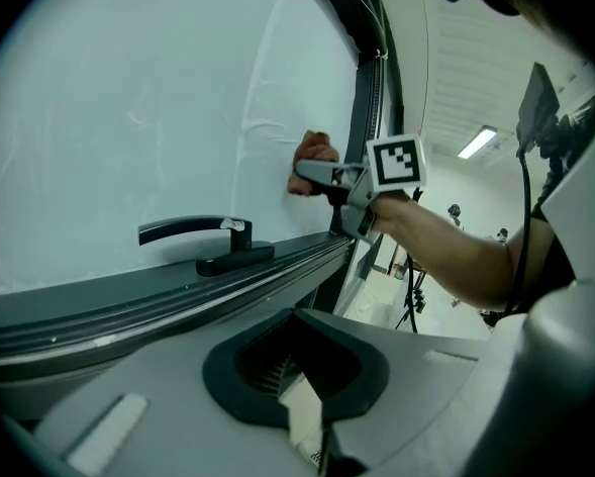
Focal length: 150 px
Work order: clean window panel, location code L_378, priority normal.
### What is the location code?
L_378

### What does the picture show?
A person's arm is beside a hand-held gripper with a square black-and-white marker, which presses a brown cloth against a dark-framed window, with another gripper at the bottom and a white room behind.

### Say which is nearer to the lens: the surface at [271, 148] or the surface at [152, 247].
surface at [152, 247]

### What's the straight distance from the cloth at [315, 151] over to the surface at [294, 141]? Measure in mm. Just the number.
69

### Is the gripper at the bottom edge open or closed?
The gripper at the bottom edge appears to be open.

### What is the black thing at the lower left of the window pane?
It is a window handle.

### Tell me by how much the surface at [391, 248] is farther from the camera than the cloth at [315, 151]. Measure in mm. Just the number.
2518

